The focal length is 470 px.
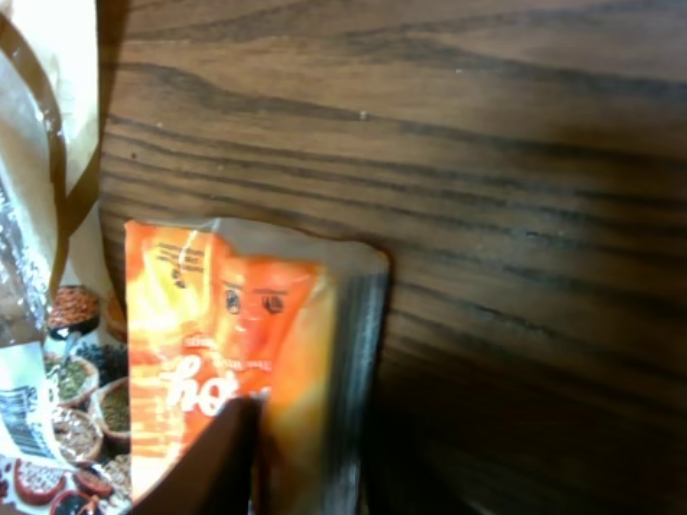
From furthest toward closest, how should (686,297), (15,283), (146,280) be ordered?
(15,283), (146,280), (686,297)

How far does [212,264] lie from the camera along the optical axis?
0.289 feet

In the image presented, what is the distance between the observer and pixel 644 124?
0.235 ft

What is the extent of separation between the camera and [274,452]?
0.08 meters

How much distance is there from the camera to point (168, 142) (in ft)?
0.39

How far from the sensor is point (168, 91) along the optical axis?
115 mm

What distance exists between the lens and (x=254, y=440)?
0.09 metres

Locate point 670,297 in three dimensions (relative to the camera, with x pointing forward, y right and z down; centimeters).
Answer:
(7.3, 4.9, 0.6)

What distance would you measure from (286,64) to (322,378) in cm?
6.5

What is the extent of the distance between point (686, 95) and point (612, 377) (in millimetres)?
44

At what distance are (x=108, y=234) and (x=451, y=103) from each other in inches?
4.08

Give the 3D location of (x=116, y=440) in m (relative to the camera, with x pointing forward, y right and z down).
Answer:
(0.119, -0.060, 0.048)

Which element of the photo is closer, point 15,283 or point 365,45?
point 365,45

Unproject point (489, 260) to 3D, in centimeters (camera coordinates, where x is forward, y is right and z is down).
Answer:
(8.5, 2.6, 0.1)

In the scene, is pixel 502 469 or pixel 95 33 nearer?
pixel 502 469

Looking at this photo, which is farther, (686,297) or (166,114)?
(166,114)

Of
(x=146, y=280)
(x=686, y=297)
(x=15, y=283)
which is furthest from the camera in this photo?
(x=15, y=283)

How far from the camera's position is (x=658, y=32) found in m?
0.07

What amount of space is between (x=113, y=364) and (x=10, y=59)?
8.2 cm

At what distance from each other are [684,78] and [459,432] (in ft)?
0.22

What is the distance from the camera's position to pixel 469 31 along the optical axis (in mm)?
81

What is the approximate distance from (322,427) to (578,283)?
49mm

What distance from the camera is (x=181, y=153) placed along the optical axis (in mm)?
116
